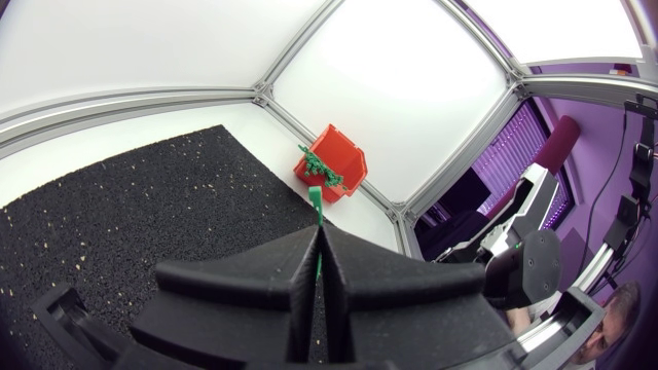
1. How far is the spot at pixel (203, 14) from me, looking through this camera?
32.9 cm
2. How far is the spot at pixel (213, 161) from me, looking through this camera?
37.3 cm
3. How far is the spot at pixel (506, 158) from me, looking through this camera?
221.2 cm
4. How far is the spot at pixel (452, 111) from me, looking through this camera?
73.7 cm
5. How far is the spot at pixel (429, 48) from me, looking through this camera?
68.6 cm
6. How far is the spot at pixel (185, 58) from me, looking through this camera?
38.3 cm
